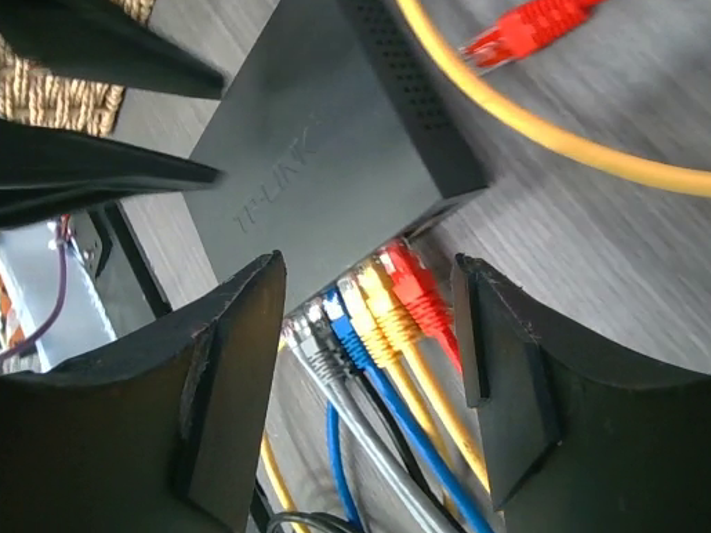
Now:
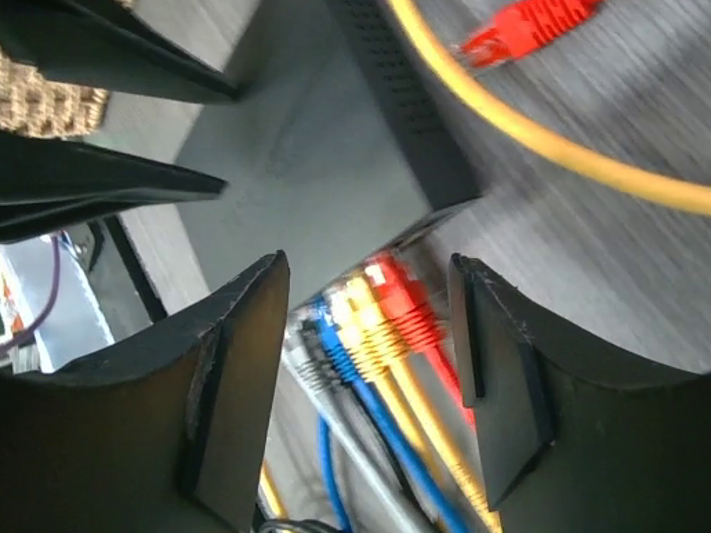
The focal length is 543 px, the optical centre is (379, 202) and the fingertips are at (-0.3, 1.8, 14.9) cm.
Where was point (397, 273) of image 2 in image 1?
[407, 261]
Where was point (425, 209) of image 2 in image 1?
[435, 197]
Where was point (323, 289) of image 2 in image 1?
[337, 278]
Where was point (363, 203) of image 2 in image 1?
[374, 197]
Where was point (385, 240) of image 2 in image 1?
[396, 230]
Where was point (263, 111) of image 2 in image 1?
[274, 111]
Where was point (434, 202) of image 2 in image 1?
[443, 191]
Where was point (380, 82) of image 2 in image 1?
[392, 82]
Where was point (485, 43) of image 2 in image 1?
[489, 45]
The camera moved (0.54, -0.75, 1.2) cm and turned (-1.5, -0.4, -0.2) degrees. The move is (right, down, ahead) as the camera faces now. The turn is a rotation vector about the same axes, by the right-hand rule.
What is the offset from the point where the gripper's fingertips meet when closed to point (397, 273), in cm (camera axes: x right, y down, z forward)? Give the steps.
Same point in image 1: (407, 261)
Lens distortion: small
With the camera's turn undone = (407, 261) rotated by (1.5, 0.4, 0.2) degrees = (411, 247)
Parallax in y = 247 − 273 = -26 px
Pixels from centre = 247 − 202 = 45 px
Depth = (focal length × move down − pixels from centre × move ahead) ÷ parallax = (543 × (-0.75) − 45 × 1.2) ÷ (-26) = (-407.25 − 54) ÷ (-26) = -461.25 ÷ (-26) = 17.7 cm
Right of the camera = (x − centre x) × depth ÷ focal length = (397 − 379) × 17.7 ÷ 543 = 0.6 cm
Down from the camera = (y − centre y) × depth ÷ focal length = (273 − 202) × 17.7 ÷ 543 = 2.3 cm
Offset = (right, down, depth) − fingertips = (0.6, 2.3, 17.7) − (-0.3, 1.8, 14.9) = (0.9, 0.5, 2.8) cm
Between the fingers? no
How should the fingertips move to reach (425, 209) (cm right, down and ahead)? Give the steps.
Same point in image 1: (435, 197)
Lens distortion: small
With the camera's turn undone = (435, 197) rotated by (1.5, 0.4, 0.2) degrees = (439, 183)
Parallax in y = 183 − 209 = -26 px
Pixels from centre = 183 − 202 = -19 px
Depth = (focal length × move down − pixels from centre × move ahead) ÷ parallax = (543 × (-0.75) − (-19) × 1.2) ÷ (-26) = (-407.25 − (-22.8)) ÷ (-26) = -384.45 ÷ (-26) = 14.8 cm
Right of the camera = (x − centre x) × depth ÷ focal length = (425 − 379) × 14.8 ÷ 543 = 1.3 cm
Down from the camera = (y − centre y) × depth ÷ focal length = (209 − 202) × 14.8 ÷ 543 = 0.2 cm
Offset = (right, down, depth) − fingertips = (1.3, 0.2, 14.8) − (-0.3, 1.8, 14.9) = (1.6, -1.6, -0.1) cm
Between the fingers? maybe
